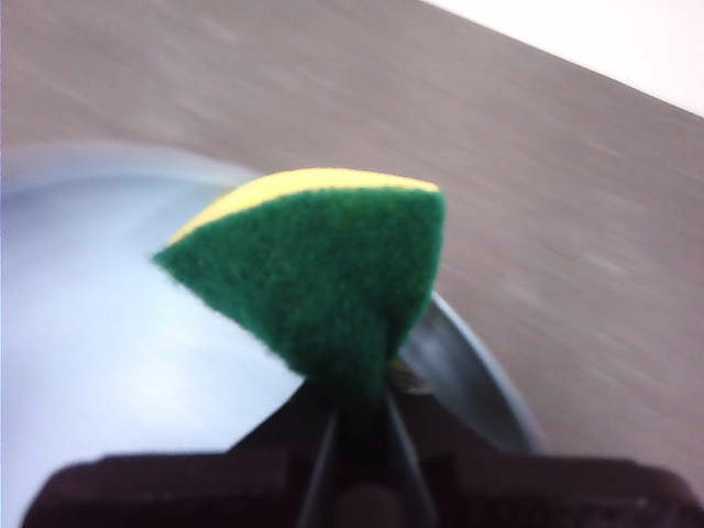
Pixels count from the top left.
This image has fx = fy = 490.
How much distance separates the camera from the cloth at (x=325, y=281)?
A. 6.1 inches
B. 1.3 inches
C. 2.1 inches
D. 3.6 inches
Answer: D
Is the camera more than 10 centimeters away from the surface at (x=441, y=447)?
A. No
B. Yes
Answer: A
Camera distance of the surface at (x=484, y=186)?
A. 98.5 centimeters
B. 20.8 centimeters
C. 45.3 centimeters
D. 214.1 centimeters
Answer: C
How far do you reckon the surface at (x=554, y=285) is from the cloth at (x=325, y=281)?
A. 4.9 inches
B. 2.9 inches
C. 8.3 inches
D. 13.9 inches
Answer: D
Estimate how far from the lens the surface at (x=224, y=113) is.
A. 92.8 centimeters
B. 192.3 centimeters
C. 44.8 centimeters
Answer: C
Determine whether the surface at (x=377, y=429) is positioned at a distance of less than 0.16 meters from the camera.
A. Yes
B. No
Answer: A
